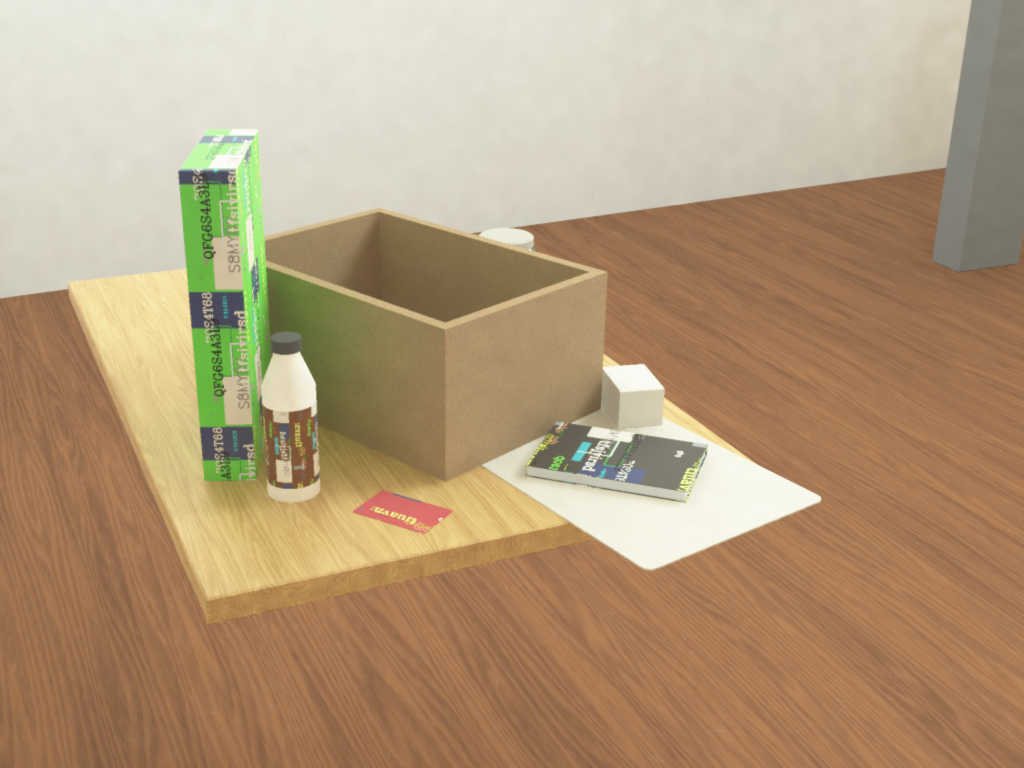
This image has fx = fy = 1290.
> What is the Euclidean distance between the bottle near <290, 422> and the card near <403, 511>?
0.14 m
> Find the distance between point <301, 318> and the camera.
1.44 m
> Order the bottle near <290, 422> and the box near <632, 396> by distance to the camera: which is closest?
The bottle
